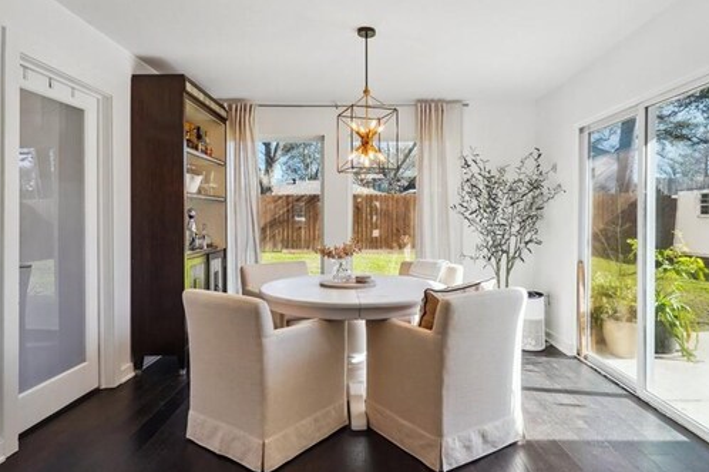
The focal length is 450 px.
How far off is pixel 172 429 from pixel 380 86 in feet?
10.3

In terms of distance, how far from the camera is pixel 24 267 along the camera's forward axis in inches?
102

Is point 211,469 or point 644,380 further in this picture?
point 644,380

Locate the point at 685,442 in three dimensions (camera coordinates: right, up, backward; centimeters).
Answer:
(176, -109, -237)

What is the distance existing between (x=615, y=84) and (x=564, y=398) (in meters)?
2.20

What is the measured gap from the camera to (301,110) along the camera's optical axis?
15.4 ft

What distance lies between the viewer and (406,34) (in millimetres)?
2927

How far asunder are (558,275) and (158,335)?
345 centimetres

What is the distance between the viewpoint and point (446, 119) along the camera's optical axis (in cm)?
456

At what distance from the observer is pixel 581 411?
2.78 metres

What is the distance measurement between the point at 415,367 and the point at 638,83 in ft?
7.68

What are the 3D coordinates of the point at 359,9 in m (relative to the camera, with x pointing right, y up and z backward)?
(0.03, 1.32, -2.56)

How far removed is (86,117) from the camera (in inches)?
118

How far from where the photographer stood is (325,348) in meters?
2.35

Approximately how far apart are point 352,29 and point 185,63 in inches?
59.4

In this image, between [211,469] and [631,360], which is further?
[631,360]

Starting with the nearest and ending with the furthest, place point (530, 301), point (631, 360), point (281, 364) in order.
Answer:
1. point (281, 364)
2. point (631, 360)
3. point (530, 301)

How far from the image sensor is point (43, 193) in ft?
8.83

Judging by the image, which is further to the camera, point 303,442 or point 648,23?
point 648,23

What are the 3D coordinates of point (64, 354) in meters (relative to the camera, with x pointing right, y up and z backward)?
(-1.82, -0.74, -2.89)

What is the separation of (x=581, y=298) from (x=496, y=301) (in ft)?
6.91

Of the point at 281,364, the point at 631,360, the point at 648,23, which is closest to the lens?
the point at 281,364

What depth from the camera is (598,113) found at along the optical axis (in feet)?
11.0
